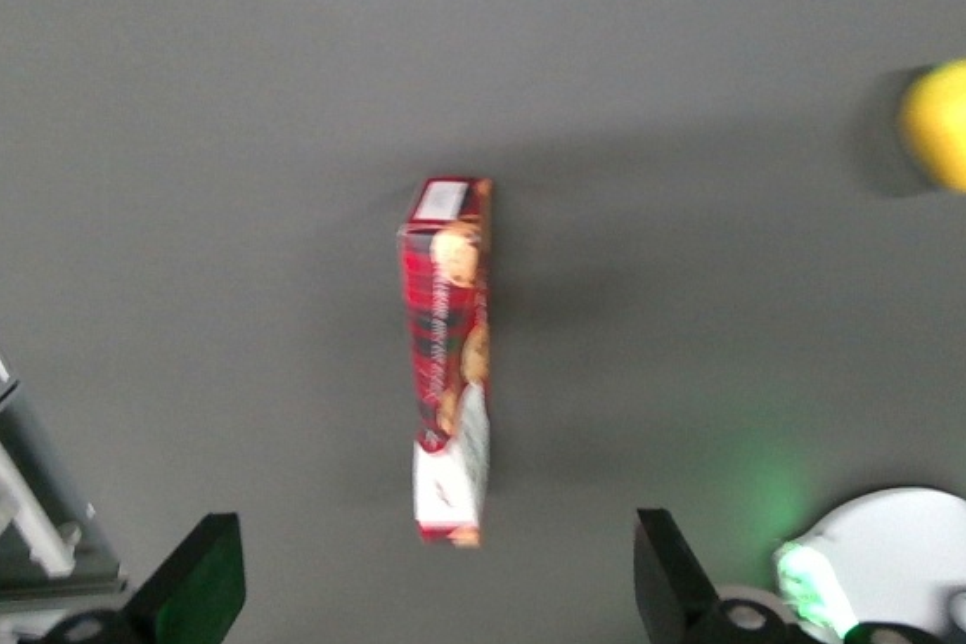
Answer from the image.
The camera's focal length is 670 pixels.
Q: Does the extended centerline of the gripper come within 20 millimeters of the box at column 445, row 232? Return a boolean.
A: False
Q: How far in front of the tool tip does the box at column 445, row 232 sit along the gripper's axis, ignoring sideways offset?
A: Approximately 210 millimeters
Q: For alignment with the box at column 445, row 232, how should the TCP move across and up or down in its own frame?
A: 6 millimeters left, then 54 millimeters up
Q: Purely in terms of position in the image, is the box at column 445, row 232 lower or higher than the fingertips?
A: Higher
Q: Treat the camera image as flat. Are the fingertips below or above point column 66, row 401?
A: Below
